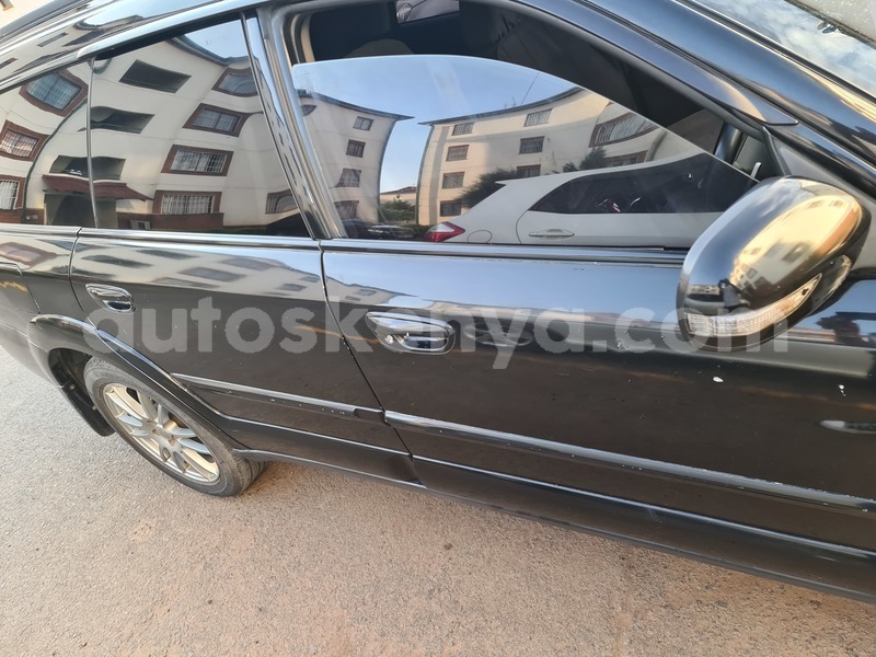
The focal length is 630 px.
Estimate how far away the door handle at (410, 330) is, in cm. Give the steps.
Edges: (368, 327), (454, 337)
True size ≈ 15.4 cm
Size in the image = √((454 − 368)² + (337 − 327)²) = 87 px
Depth = focal length × true size ÷ size in the image = 630 × 15.4 ÷ 87 = 111.5 cm
